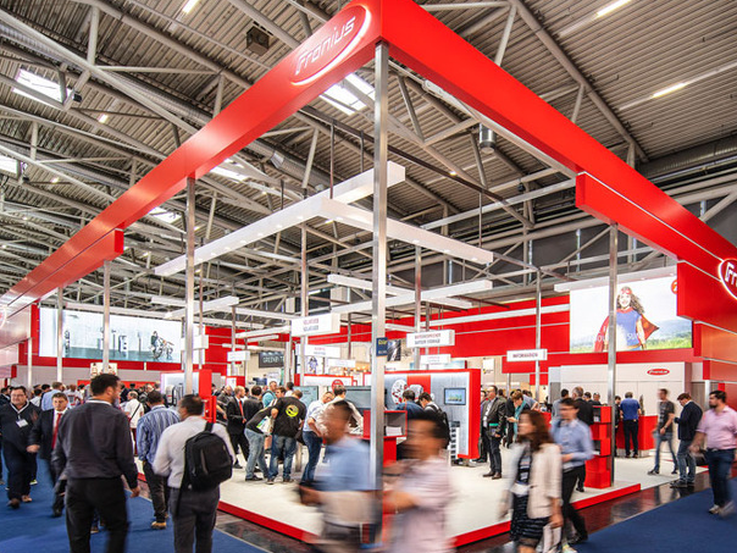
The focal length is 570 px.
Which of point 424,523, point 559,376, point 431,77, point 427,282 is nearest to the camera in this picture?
point 424,523

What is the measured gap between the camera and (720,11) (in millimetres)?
7814

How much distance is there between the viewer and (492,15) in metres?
7.50

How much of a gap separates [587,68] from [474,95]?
535cm

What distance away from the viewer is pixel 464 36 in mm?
8005

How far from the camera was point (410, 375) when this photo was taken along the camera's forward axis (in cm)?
1144

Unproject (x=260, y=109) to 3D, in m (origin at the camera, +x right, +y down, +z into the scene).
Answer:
(-0.97, -1.50, 5.11)

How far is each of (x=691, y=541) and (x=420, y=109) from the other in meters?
7.10

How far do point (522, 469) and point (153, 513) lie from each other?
405 centimetres

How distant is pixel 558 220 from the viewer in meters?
14.0

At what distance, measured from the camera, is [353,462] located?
2512mm

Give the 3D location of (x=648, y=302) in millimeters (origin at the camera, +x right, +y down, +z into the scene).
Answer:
(6334, 578, 13322)

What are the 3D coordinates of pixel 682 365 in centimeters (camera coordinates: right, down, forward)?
(640, 181, 1204)

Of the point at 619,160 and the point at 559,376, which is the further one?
the point at 559,376

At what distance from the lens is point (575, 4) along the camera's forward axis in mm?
7544

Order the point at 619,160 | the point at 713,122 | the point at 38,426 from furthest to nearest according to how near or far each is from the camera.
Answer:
the point at 713,122 > the point at 619,160 > the point at 38,426

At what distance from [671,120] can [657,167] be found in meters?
1.69

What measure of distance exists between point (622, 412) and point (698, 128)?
555 cm

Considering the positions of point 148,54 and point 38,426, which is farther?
point 148,54

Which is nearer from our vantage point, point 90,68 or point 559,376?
point 90,68

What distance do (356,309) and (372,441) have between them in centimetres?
1092

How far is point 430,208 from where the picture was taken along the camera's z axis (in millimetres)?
14716

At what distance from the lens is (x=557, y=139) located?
5775mm
